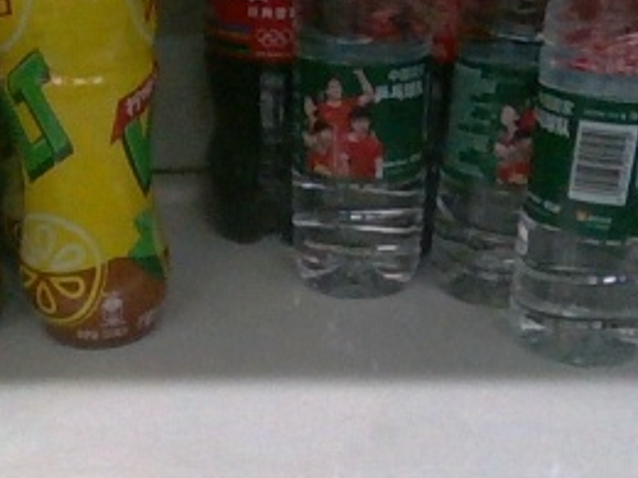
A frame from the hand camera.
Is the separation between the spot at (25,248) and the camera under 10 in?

Nope

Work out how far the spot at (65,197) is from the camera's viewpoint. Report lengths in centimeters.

40.3 cm

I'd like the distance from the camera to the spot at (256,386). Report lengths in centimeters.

41.0 cm

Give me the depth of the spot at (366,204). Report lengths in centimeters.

47.1 cm

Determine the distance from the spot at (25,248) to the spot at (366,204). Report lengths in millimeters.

157 mm

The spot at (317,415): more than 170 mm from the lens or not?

Yep

